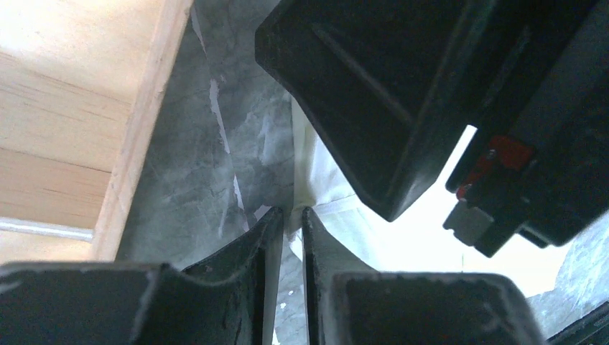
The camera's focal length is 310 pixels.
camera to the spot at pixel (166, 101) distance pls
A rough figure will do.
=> approx. 12 centimeters
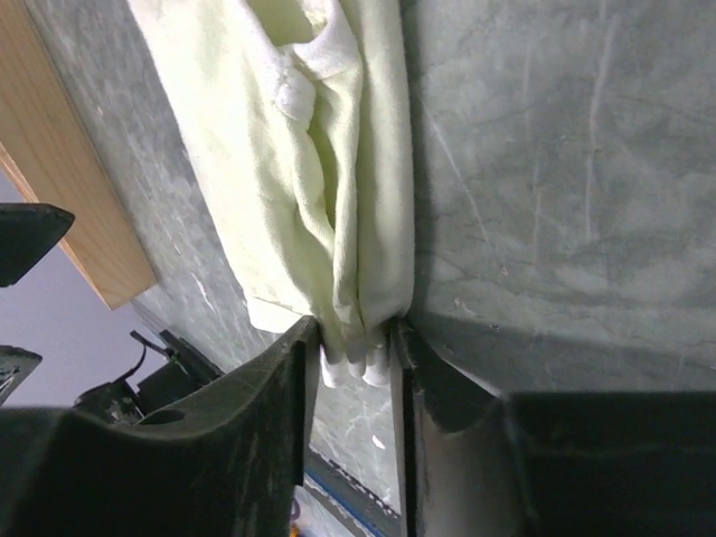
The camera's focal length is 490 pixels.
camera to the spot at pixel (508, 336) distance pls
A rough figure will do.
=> approx. 11 centimeters
